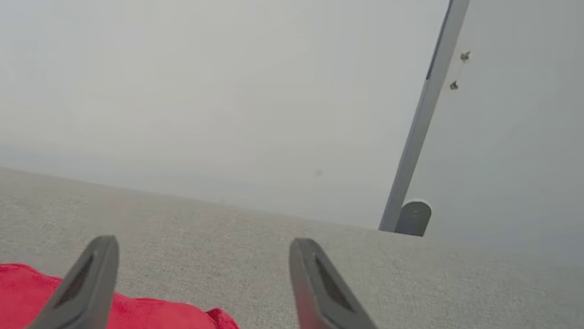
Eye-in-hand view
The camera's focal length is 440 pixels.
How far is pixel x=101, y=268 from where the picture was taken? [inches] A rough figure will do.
3 inches

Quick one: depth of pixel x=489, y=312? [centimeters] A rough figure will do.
36 centimeters

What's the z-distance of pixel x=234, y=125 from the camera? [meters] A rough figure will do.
0.62 meters

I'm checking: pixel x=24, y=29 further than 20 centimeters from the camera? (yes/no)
yes

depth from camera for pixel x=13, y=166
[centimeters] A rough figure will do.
68 centimeters

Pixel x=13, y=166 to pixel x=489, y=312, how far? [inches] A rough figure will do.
28 inches

